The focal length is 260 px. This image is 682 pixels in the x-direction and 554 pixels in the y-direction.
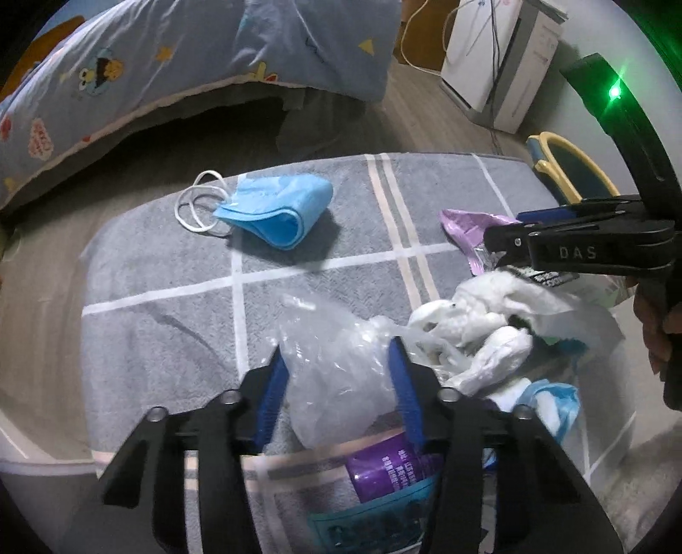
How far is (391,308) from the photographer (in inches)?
6.59

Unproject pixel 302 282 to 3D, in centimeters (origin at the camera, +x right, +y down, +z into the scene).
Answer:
(-2.5, 0.1, 17.0)

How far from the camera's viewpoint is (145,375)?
0.130 m

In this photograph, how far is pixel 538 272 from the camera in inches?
4.86

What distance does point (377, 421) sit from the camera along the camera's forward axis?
0.442ft

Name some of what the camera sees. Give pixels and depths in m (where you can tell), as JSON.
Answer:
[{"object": "blue patterned quilt", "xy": [128, 64]}, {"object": "purple packet", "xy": [384, 469], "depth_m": 0.100}, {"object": "crumpled clear plastic bag", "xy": [333, 362]}, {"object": "folded blue face mask", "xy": [273, 213], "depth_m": 0.150}, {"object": "grey checked mat", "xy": [171, 298], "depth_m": 0.156}]

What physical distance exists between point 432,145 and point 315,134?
1.074 feet

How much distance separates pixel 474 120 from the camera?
74.2 cm

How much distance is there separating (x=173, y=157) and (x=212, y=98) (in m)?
0.238

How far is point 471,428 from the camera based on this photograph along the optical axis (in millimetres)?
58

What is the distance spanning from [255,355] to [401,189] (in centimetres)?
17.3

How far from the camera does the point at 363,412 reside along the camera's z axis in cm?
11.4

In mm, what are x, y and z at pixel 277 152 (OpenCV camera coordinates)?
(-154, -309, 562)

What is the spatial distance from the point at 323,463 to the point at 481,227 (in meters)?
0.192

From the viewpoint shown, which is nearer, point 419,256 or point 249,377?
point 249,377

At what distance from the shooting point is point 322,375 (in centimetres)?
11.5

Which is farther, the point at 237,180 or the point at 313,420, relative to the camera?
the point at 237,180

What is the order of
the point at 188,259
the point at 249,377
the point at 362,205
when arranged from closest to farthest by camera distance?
the point at 249,377
the point at 188,259
the point at 362,205
